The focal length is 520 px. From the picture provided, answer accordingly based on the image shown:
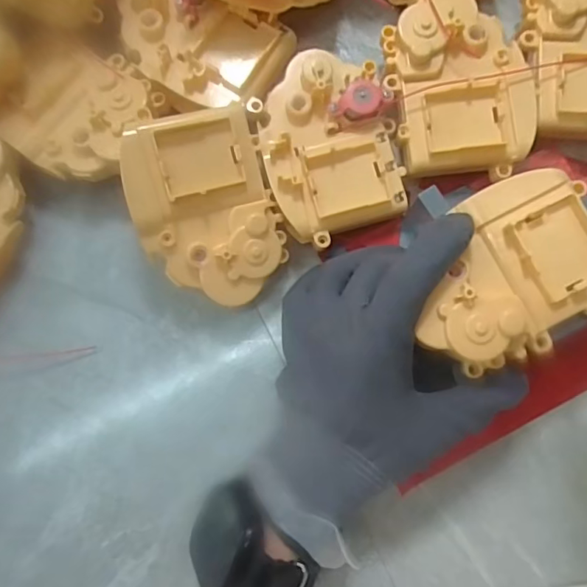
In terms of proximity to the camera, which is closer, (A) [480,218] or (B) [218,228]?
(A) [480,218]

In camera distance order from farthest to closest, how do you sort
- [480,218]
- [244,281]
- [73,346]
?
1. [73,346]
2. [244,281]
3. [480,218]

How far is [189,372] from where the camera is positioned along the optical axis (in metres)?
0.29

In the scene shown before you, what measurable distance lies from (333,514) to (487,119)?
0.21m

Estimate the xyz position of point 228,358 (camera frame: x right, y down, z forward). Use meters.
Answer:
(-0.036, 0.037, 0.295)

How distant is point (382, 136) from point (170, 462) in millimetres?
210

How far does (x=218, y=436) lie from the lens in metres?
0.29

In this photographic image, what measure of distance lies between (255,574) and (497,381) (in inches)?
5.30

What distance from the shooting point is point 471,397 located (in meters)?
0.24

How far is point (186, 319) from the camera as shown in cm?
29.5

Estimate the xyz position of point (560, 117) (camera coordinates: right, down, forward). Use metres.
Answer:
(0.140, -0.092, 0.273)

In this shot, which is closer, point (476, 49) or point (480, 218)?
point (480, 218)

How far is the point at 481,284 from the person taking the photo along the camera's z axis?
0.777 ft

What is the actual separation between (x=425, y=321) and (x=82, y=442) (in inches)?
7.80

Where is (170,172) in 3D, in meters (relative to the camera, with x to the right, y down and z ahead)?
(-0.060, -0.060, 0.256)

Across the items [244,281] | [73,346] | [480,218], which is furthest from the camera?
[73,346]

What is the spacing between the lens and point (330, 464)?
228 millimetres

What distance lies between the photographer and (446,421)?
0.24m

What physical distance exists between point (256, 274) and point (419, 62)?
0.14 m

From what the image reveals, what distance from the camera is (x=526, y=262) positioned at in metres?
0.23

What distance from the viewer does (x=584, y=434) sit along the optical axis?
0.28 metres

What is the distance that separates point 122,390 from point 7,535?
0.10 m
